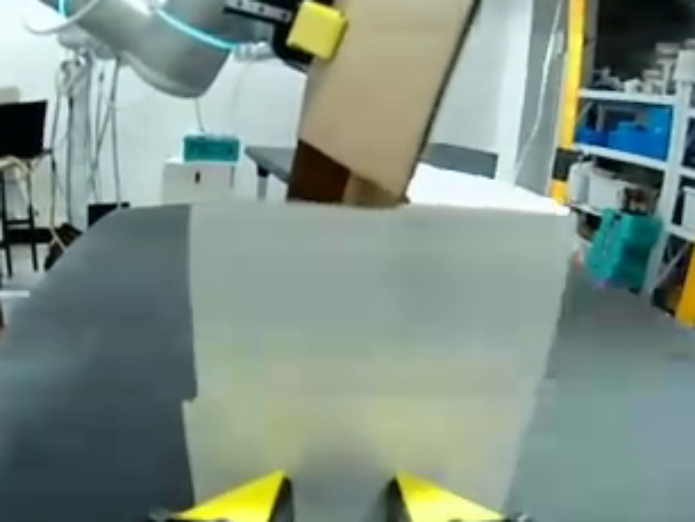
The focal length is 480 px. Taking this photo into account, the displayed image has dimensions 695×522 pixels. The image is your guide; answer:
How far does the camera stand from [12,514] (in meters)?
0.139

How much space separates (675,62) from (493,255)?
330.3cm

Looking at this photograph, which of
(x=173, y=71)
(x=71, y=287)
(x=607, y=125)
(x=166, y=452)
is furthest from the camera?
(x=607, y=125)

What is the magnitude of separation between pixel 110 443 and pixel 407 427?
0.169 meters

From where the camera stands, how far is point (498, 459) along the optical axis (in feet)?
0.342

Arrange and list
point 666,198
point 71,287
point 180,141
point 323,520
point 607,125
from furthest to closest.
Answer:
point 607,125, point 180,141, point 666,198, point 71,287, point 323,520

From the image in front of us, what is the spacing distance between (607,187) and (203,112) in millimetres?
2654

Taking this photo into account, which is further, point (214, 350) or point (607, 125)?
point (607, 125)

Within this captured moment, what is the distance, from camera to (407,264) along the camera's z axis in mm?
96

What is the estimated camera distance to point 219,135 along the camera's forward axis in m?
2.808

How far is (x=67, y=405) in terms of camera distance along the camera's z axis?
21.8 centimetres

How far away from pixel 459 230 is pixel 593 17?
4.280 m

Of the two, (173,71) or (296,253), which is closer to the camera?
(296,253)

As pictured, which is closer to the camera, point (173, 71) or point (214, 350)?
point (214, 350)

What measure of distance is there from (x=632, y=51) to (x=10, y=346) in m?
4.034

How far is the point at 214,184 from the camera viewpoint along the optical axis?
276.4 cm

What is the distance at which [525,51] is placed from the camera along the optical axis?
10.432 ft

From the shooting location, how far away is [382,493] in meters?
0.103

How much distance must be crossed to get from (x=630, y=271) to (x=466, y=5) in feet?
9.351

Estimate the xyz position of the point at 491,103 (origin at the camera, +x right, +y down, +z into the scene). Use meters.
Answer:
(1.111, -1.225, 3.420)

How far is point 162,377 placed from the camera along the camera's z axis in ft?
0.860

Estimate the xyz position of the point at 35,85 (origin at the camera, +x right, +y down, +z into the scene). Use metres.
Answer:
(-2.027, -1.194, 2.479)

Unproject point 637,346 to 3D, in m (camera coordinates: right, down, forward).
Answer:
(0.281, 0.078, 0.395)
